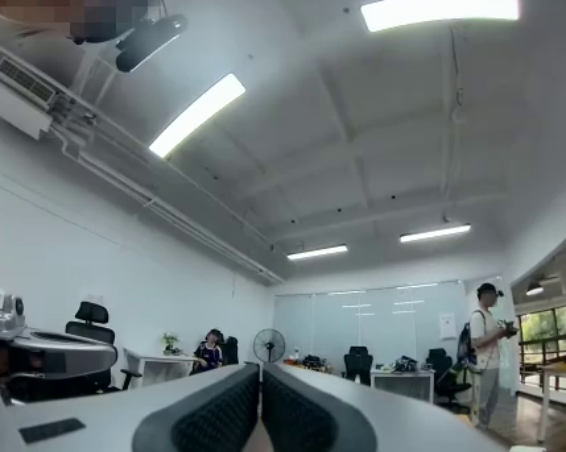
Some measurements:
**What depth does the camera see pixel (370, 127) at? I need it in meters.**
2.666

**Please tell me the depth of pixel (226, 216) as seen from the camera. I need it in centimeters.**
412.4

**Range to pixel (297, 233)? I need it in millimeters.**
4516

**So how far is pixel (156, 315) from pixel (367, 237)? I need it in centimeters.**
475.3

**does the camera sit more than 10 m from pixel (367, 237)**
nope

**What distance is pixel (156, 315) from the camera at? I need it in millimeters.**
2455

